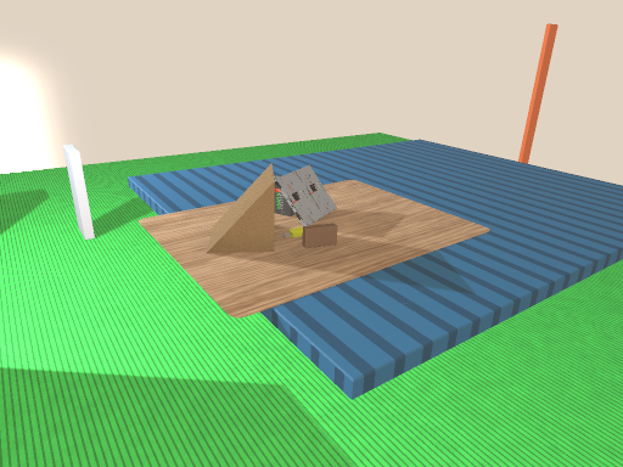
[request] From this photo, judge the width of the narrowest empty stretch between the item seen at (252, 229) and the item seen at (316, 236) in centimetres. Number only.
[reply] 5.1
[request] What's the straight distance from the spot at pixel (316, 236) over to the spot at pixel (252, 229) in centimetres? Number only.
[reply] 11.6
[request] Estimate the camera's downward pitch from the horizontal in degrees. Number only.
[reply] 23
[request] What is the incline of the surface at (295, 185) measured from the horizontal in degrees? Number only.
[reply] 50
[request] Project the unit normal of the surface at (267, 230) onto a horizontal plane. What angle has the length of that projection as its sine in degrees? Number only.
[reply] 90
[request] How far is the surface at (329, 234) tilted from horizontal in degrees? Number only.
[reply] 89
